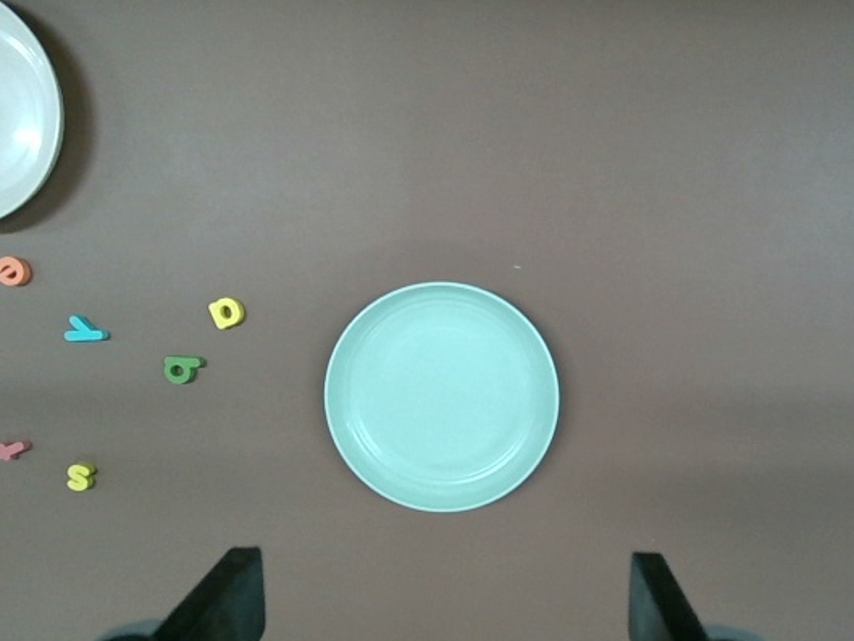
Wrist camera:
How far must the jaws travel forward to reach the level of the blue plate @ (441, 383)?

38.3 cm

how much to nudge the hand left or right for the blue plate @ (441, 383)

3.1 cm left

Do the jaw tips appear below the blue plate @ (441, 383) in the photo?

yes

